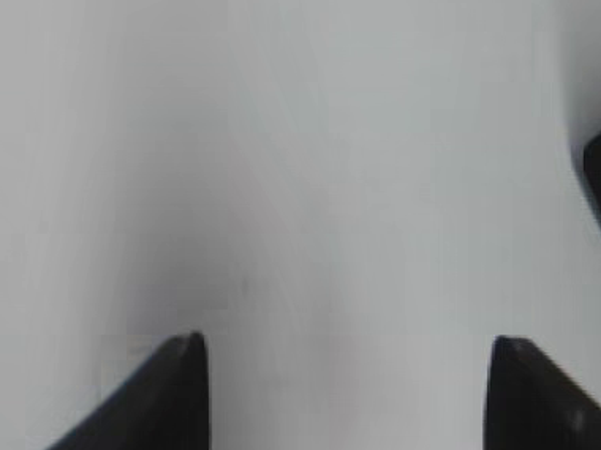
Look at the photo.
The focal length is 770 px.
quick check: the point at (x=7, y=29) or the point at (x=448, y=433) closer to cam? the point at (x=448, y=433)
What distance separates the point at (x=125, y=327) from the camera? 386 mm
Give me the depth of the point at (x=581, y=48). 380 mm
